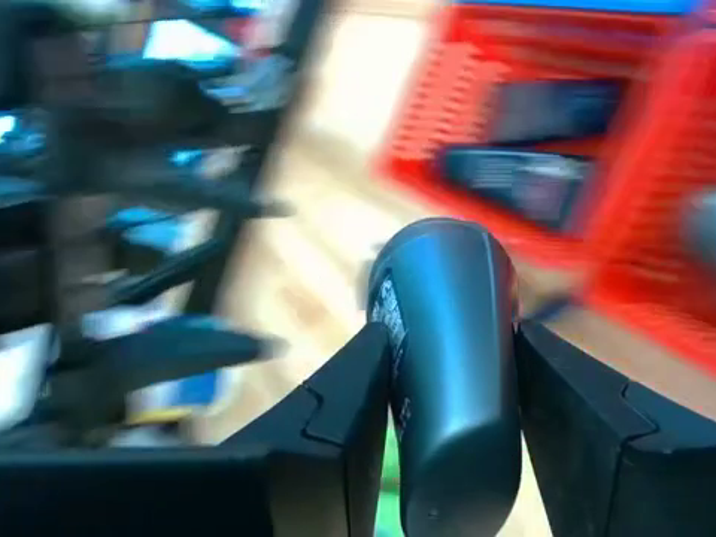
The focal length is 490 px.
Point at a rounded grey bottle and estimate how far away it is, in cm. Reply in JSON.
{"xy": [440, 299], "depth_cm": 9.2}
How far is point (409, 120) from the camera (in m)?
0.304
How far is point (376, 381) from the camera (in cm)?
8.0
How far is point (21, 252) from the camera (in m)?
0.177
